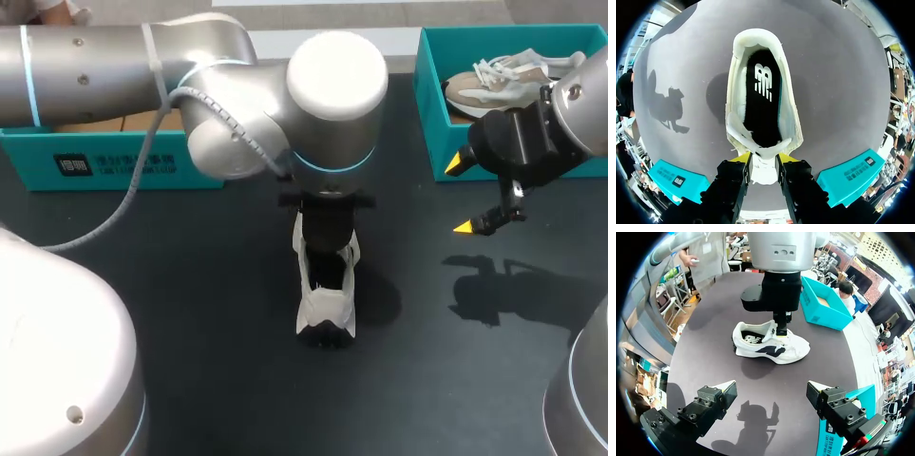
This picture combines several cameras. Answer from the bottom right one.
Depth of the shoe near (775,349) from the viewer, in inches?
It's 12.3 inches away.
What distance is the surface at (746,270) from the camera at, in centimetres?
That's 145.0 centimetres.
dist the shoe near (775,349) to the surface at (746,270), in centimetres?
roughly 195.2 centimetres
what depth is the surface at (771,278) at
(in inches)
That's 4.9 inches.
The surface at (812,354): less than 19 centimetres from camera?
no
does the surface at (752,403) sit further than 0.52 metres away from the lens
no
